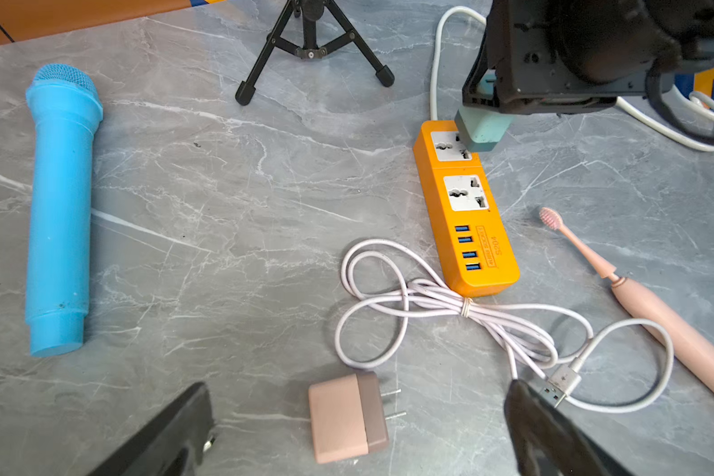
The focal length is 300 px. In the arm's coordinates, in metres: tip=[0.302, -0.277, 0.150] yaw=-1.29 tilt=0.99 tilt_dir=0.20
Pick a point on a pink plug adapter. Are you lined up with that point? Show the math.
Pink plug adapter: at (344, 423)
Spot straight below the gripper: (339, 403)
Gap right in the picture: about 0.003 m
Gap up in the picture: about -0.010 m
Picture right, in the arm's axes = (cos(yaw), sin(yaw)) = (cos(-1.29), sin(-1.29)) = (0.277, -0.961)
Picture up, in the arm's axes = (-sin(yaw), cos(yaw)) = (0.961, 0.277)
Move = gap right * picture right + gap up * picture up = 0.003 * (0.277, -0.961) + (-0.010) * (0.961, 0.277) = (-0.009, -0.006) m
Target = tip + move = (0.302, -0.277) + (-0.009, -0.006) = (0.293, -0.283) m
Distance to move = sqrt((-0.009)^2 + (-0.006)^2) = 0.011 m
Lined up (within 0.02 m)? 0.011 < 0.02, so yes
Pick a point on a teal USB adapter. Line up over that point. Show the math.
Teal USB adapter: at (482, 126)
Spot straight below the gripper: (339, 403)
Gap right in the picture: about 0.105 m
Gap up in the picture: about 0.180 m
Picture right, in the arm's axes = (cos(yaw), sin(yaw)) = (cos(-1.29), sin(-1.29)) = (0.277, -0.961)
Picture up, in the arm's axes = (-sin(yaw), cos(yaw)) = (0.961, 0.277)
Move = gap right * picture right + gap up * picture up = 0.105 * (0.277, -0.961) + 0.180 * (0.961, 0.277) = (0.202, -0.051) m
Target = tip + move = (0.302, -0.277) + (0.202, -0.051) = (0.504, -0.328) m
Distance to move = sqrt(0.202^2 + (-0.051)^2) = 0.208 m
Lined up already (within 0.02 m)? 0.208 >= 0.02, so no
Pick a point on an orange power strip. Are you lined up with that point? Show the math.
Orange power strip: at (465, 241)
Spot straight below the gripper: (339, 403)
Gap right in the picture: about 0.099 m
Gap up in the picture: about 0.108 m
Picture right, in the arm's axes = (cos(yaw), sin(yaw)) = (cos(-1.29), sin(-1.29)) = (0.277, -0.961)
Picture up, in the arm's axes = (-sin(yaw), cos(yaw)) = (0.961, 0.277)
Move = gap right * picture right + gap up * picture up = 0.099 * (0.277, -0.961) + 0.108 * (0.961, 0.277) = (0.131, -0.065) m
Target = tip + move = (0.302, -0.277) + (0.131, -0.065) = (0.433, -0.342) m
Distance to move = sqrt(0.131^2 + (-0.065)^2) = 0.146 m
Lined up (within 0.02 m)? 0.146 >= 0.02, so no
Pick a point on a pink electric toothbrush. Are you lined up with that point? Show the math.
Pink electric toothbrush: at (685, 344)
Spot straight below the gripper: (339, 403)
Gap right in the picture: about 0.272 m
Gap up in the picture: about 0.039 m
Picture right, in the arm's axes = (cos(yaw), sin(yaw)) = (cos(-1.29), sin(-1.29)) = (0.277, -0.961)
Picture up, in the arm's axes = (-sin(yaw), cos(yaw)) = (0.961, 0.277)
Move = gap right * picture right + gap up * picture up = 0.272 * (0.277, -0.961) + 0.039 * (0.961, 0.277) = (0.113, -0.251) m
Target = tip + move = (0.302, -0.277) + (0.113, -0.251) = (0.415, -0.528) m
Distance to move = sqrt(0.113^2 + (-0.251)^2) = 0.275 m
Lined up (within 0.02 m)? 0.275 >= 0.02, so no
